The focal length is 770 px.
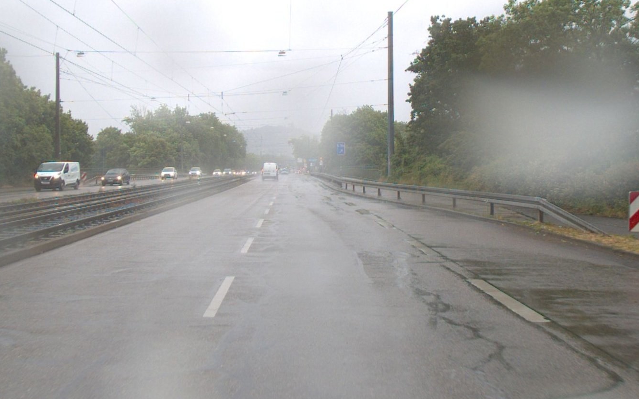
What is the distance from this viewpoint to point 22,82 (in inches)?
2943

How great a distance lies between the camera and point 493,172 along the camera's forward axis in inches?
1330

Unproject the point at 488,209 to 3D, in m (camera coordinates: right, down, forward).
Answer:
(6.02, 0.32, 27.64)

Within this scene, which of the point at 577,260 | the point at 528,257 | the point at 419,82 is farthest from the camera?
the point at 419,82

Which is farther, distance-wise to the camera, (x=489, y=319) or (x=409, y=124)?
(x=409, y=124)

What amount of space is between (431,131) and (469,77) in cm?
395

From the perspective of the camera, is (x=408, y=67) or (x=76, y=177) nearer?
(x=408, y=67)

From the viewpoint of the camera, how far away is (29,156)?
62.9 meters

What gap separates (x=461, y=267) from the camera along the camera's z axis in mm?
12551

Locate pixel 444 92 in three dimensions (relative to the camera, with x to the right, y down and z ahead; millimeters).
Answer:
(7687, -6247, 47381)

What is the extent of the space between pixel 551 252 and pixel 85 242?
915 centimetres

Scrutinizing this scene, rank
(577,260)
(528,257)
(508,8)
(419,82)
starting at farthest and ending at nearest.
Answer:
(419,82)
(508,8)
(577,260)
(528,257)

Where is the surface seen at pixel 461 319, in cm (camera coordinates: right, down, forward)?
(147, 118, 811)

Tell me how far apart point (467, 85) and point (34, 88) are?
47841 millimetres

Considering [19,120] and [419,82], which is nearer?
[419,82]

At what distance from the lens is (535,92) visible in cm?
3489

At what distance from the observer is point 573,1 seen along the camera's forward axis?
111 ft

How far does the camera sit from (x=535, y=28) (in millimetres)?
33386

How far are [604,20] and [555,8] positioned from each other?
14.5 ft

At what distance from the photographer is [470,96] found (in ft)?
180

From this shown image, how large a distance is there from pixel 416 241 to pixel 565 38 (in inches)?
945

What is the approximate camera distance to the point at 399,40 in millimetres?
59297

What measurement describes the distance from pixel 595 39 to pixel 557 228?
18344mm
